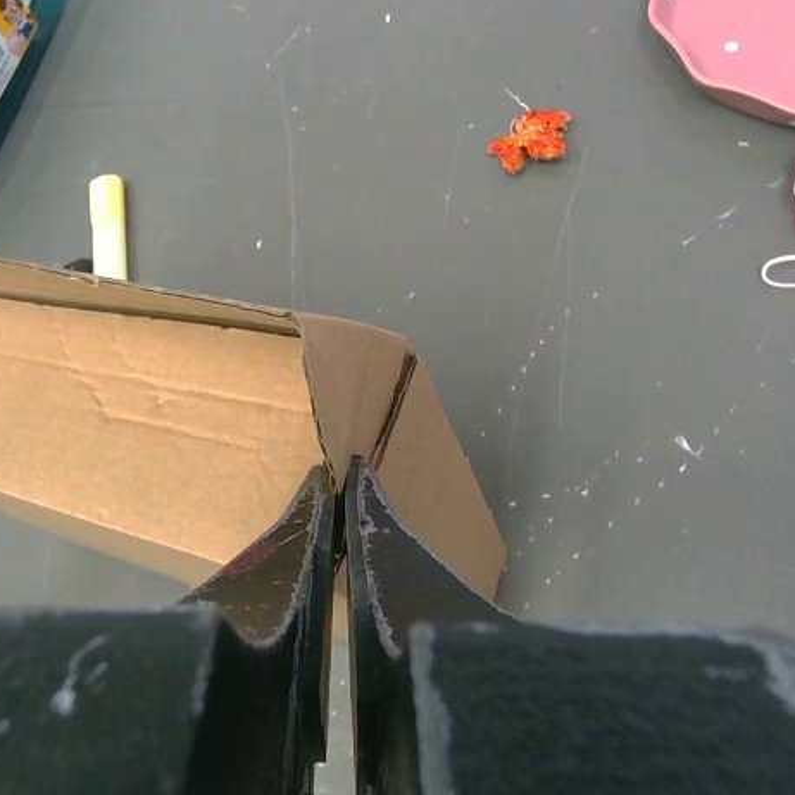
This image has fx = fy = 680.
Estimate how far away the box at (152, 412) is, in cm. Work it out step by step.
True span ≈ 7.4 cm
Edges: (127, 560), (174, 293)
Span in the image = √((174 − 127)² + (560 − 293)²) = 271 px
Depth = focal length × true span / span in the image = 680 × 7.4 / 271 = 18.6 cm
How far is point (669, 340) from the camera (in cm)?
32.1
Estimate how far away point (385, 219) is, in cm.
40.3
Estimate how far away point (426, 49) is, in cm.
44.0
